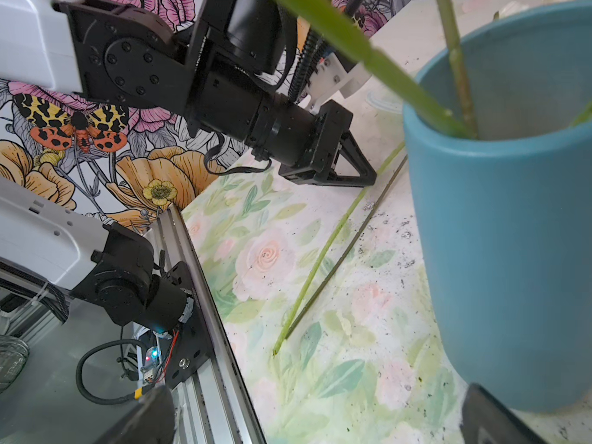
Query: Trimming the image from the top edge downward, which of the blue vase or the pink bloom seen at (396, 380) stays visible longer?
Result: the pink bloom
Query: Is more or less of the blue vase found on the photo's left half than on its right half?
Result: less
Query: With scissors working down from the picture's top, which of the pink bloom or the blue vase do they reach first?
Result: the blue vase
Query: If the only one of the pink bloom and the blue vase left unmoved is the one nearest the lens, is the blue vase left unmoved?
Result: yes
